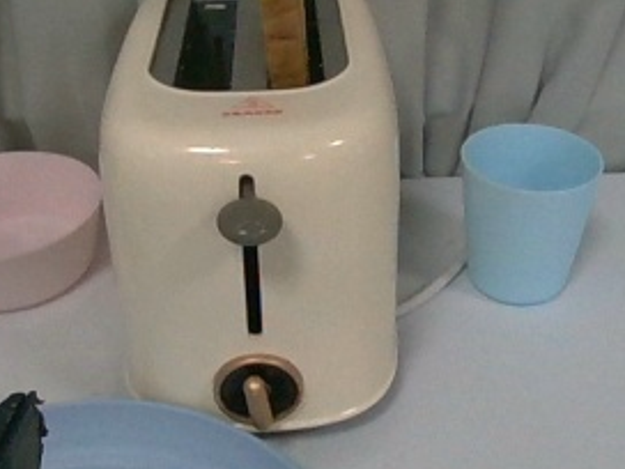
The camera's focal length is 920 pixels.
Looking at the gripper camera image, is the cup narrower than 10 centimetres? Return JSON. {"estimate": true}
Please say which way the cup must be moved horizontally for it to be centred in this photo. Return JSON. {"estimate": "left"}
